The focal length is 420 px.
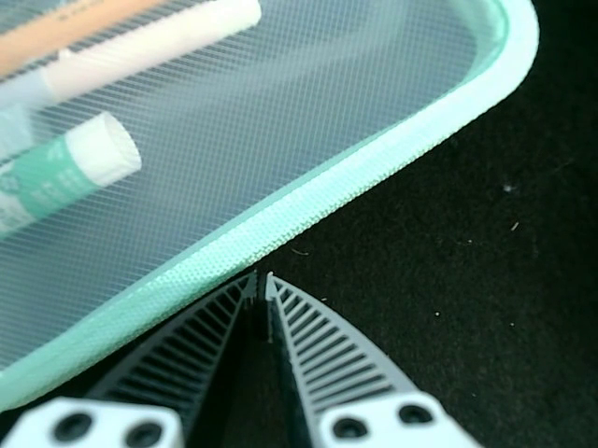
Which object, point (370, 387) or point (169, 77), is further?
point (169, 77)

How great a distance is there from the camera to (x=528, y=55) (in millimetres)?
139

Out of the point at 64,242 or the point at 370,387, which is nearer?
the point at 370,387

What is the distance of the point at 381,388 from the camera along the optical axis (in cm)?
8.7

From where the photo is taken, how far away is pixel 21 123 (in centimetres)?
14.8

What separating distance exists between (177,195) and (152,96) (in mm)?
37

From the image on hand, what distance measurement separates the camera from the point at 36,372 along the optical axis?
133 mm

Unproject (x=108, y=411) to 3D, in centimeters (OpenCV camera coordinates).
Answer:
(-3.1, 3.3, 7.3)

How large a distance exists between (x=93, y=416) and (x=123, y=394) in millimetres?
11

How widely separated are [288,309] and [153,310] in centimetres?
4.7

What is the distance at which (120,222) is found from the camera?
0.509ft

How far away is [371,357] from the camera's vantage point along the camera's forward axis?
95 mm

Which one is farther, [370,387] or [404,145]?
[404,145]

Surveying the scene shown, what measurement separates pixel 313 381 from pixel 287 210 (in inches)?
2.33

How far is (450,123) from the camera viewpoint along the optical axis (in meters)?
0.137

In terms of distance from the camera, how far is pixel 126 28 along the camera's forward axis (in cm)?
15.0

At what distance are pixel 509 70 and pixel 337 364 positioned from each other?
0.111 m

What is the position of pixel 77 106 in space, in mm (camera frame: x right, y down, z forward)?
(-76, -40, 154)

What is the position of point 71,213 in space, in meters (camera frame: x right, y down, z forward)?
(-0.079, -0.002, 0.155)

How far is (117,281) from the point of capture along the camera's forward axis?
154mm

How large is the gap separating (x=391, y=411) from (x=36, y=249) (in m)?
0.136
